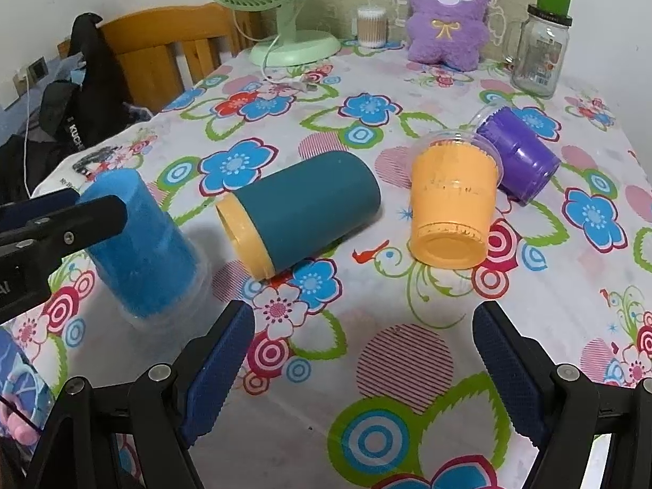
The real-world width of the orange cup seen at <455, 177> is close to 2.3 inches.
Between the purple cup seen at <529, 162> and the flowered cloth, the one closer to the camera is the flowered cloth.
The maximum extent of the orange cup seen at <455, 177> is roughly 3.9 inches.
In this image, the depth of the blue cup seen at <148, 266> is roughly 5.7 inches.
